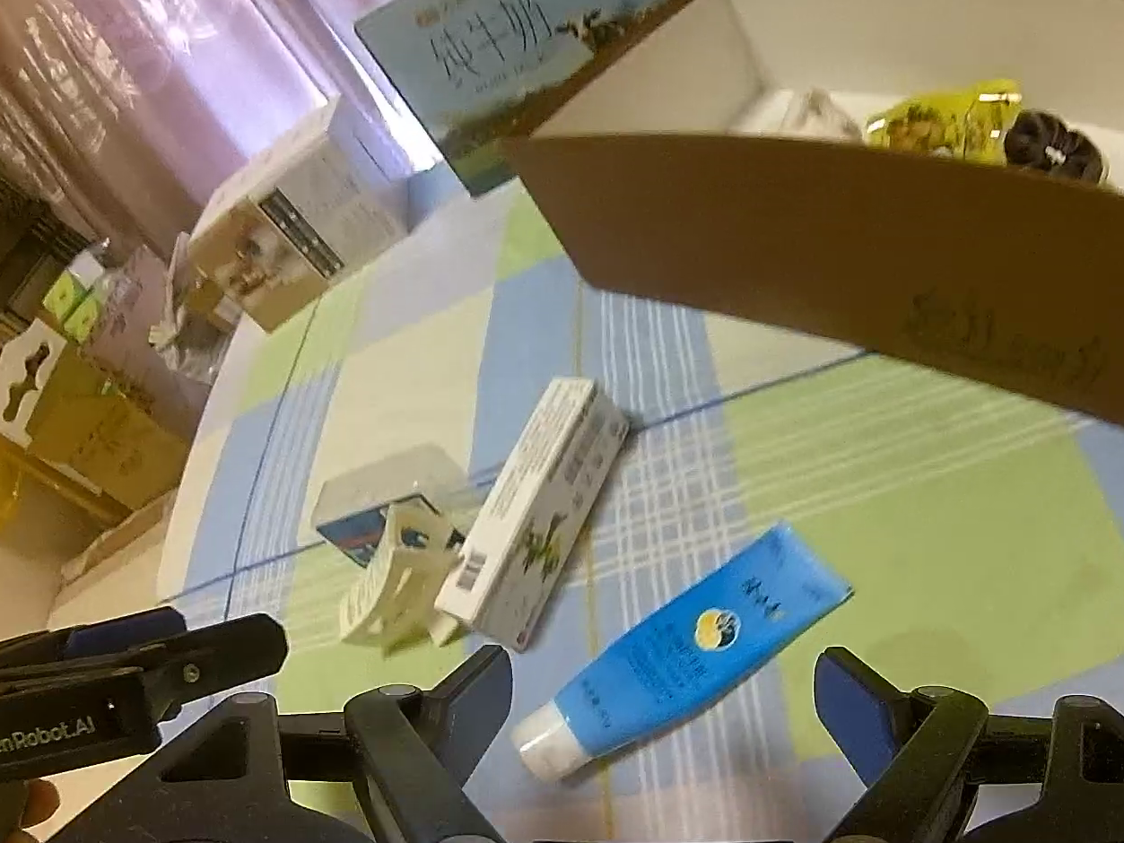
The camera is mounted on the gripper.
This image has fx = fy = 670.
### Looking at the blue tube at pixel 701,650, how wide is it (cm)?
roughly 4.5 cm

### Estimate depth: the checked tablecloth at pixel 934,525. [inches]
That's 10.1 in.

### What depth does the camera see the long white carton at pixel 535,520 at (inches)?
The depth is 11.5 in.

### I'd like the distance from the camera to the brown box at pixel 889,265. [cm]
I'd estimate 24.8 cm.

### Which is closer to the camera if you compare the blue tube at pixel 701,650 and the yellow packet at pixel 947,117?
The blue tube, by the look of it.

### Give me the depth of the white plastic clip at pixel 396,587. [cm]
I'd say 28.5 cm.

